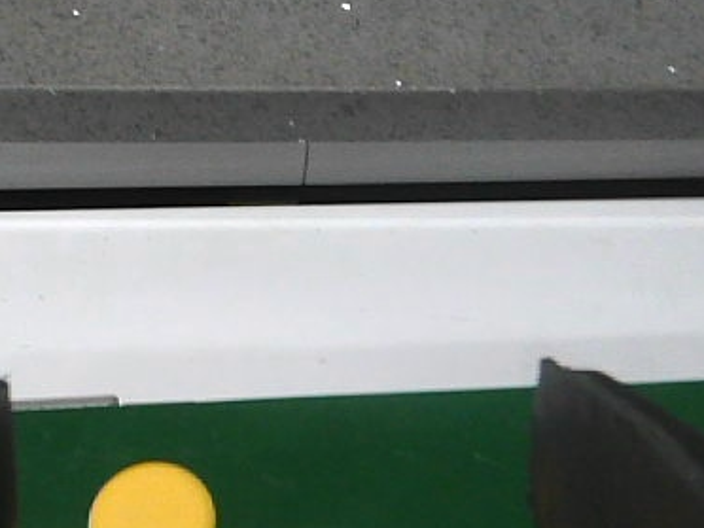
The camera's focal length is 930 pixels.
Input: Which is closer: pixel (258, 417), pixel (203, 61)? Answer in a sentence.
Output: The closer one is pixel (258, 417).
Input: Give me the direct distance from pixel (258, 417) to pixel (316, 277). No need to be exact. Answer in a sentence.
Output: The distance is about 16 centimeters.
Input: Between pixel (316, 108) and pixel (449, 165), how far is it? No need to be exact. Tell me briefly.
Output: roughly 11 centimeters
